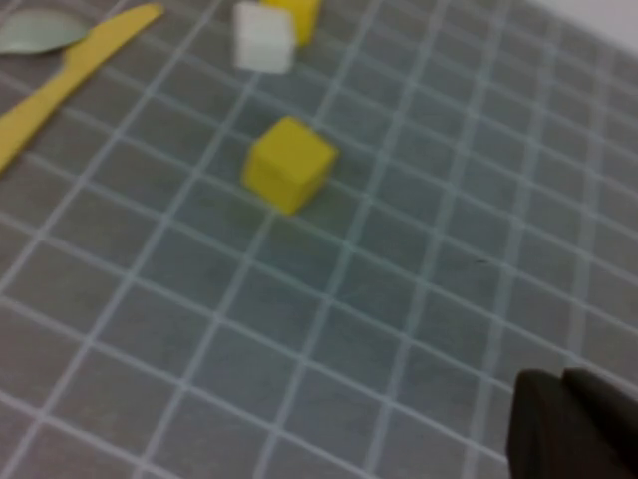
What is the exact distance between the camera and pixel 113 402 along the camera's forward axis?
28.0 centimetres

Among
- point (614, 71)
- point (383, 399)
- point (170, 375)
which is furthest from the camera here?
point (614, 71)

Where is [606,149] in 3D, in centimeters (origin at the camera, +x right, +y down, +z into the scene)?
(22.2, -7.9, 46.8)

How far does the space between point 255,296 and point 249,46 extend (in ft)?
0.544

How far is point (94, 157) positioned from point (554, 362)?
28.9 centimetres

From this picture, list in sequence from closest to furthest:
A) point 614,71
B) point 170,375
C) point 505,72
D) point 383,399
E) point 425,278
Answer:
point 170,375
point 383,399
point 425,278
point 505,72
point 614,71

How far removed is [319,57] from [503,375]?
0.809ft

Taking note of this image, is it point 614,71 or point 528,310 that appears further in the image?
point 614,71

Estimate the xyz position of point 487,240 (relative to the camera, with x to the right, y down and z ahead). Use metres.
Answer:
(0.110, -0.008, 0.390)

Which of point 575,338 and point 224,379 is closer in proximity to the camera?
point 224,379

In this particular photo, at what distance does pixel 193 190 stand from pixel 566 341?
240 millimetres

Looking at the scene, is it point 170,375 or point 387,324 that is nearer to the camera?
point 170,375

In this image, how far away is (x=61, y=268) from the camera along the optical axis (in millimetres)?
303

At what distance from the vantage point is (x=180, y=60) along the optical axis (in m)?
0.390

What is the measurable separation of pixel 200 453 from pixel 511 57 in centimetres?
38.8

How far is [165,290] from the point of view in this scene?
31.3 centimetres

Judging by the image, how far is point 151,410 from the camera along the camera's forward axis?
283 millimetres

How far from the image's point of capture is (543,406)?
9.9 cm

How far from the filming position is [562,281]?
0.391 meters

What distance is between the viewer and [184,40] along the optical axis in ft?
1.311

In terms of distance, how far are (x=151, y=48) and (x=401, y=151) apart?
0.175 meters

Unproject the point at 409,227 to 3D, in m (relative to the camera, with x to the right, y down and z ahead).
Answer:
(0.058, -0.016, 0.377)

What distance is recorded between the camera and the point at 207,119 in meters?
0.373
